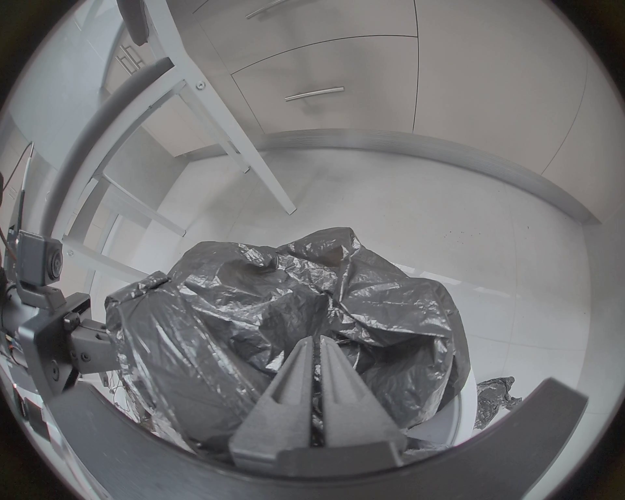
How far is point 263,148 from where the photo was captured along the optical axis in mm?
636

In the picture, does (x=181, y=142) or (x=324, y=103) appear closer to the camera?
(x=324, y=103)

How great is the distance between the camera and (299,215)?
45.2 cm

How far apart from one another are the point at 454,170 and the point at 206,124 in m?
0.771

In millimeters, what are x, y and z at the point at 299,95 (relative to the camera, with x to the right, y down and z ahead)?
(-30, -363, 312)

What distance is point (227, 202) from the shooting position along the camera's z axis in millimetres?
576

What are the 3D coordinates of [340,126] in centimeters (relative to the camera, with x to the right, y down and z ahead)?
(7.4, -32.4, 38.4)

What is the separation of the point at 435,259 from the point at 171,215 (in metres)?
1.079

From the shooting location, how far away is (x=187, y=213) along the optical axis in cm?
64.5

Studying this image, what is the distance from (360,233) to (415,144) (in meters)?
0.315

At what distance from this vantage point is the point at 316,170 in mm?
503

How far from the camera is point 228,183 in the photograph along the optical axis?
24.59 inches

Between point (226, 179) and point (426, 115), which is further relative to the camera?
point (226, 179)

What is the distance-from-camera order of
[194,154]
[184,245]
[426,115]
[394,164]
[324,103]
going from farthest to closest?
[194,154] > [184,245] > [394,164] > [324,103] > [426,115]

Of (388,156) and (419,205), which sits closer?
(419,205)

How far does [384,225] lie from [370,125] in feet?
0.835

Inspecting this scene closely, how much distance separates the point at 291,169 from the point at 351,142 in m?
0.216

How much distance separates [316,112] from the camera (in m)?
0.364

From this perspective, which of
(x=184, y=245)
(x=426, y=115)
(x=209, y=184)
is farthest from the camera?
(x=209, y=184)

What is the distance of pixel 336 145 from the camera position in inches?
20.14

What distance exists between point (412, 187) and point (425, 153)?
0.452 ft

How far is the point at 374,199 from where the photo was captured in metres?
0.406

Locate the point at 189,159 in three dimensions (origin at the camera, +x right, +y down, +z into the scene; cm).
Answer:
(-80.2, -58.9, 86.9)
